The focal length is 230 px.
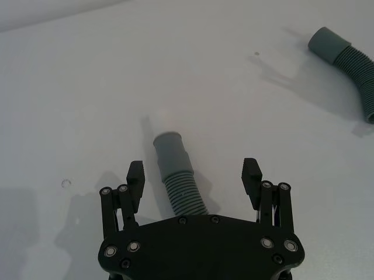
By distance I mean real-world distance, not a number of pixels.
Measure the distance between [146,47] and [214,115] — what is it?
5.03 inches

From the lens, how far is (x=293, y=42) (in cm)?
30.5

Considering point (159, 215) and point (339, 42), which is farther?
point (339, 42)

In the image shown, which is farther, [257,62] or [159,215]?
[257,62]

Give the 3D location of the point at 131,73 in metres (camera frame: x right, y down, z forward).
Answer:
(-0.062, -0.077, 0.262)

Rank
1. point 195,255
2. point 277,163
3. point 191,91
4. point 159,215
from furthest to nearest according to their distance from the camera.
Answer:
point 191,91, point 277,163, point 159,215, point 195,255

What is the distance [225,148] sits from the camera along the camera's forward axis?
223 mm

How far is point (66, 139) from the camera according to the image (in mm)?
210

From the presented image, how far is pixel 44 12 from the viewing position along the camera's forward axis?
0.976ft

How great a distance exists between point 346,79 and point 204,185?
0.719 ft

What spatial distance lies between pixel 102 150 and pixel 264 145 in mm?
153

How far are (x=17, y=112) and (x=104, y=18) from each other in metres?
0.170

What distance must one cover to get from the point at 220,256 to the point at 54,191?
0.495 ft

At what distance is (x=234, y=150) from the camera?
222 mm

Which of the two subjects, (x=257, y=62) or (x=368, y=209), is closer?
(x=368, y=209)

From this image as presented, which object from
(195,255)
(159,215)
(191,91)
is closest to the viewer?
(195,255)

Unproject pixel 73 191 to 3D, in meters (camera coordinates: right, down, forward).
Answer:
(-0.092, 0.041, 0.185)

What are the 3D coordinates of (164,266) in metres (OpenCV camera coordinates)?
(-0.009, 0.049, 0.088)

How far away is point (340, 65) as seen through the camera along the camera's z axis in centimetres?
27.4

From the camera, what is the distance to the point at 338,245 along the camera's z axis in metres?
0.181

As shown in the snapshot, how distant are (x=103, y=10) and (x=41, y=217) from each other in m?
0.277

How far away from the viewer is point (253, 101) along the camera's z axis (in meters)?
0.254

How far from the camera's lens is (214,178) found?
206 millimetres
